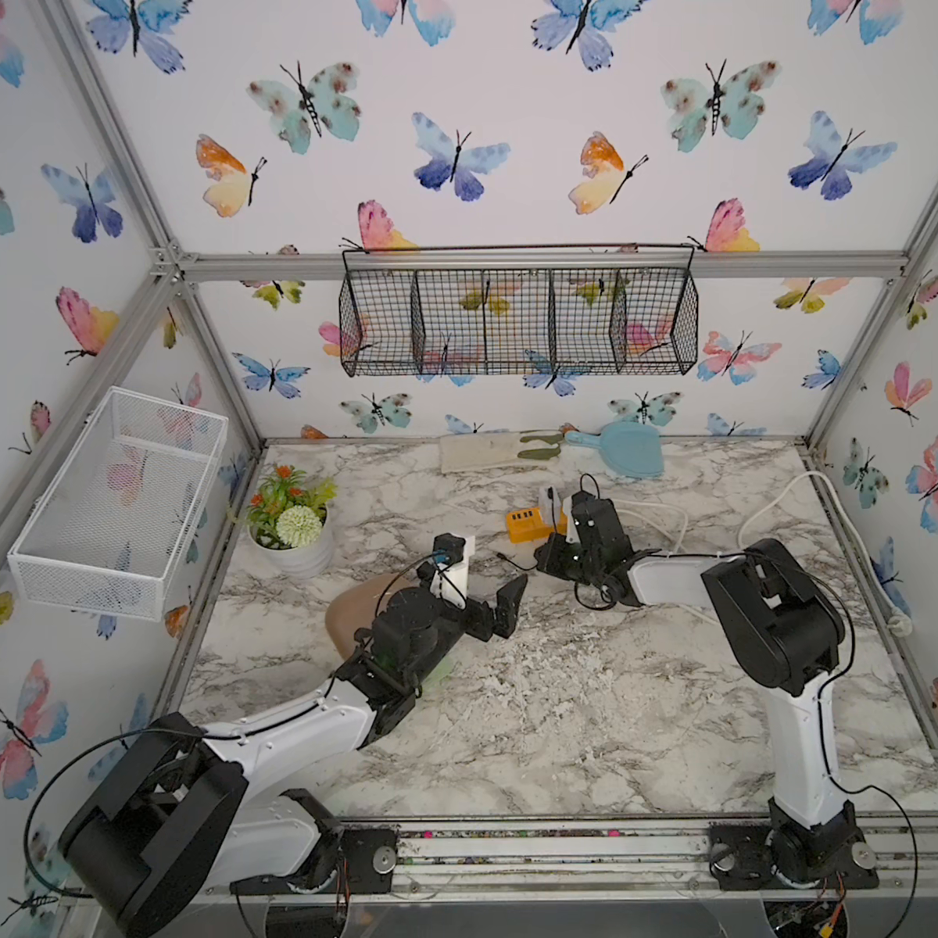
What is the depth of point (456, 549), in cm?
70.3
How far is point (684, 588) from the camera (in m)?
0.680
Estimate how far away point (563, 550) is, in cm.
93.3
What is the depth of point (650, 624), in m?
0.971
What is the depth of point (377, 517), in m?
1.110
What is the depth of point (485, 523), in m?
1.098
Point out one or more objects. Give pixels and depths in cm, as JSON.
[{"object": "white cloth with green print", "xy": [466, 452], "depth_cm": 120.4}, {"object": "teal dustpan", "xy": [632, 449], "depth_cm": 122.0}]
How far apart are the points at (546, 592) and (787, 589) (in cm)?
46.0
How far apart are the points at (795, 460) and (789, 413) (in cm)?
9.8
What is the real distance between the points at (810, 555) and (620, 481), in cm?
36.4
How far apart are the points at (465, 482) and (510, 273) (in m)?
0.405
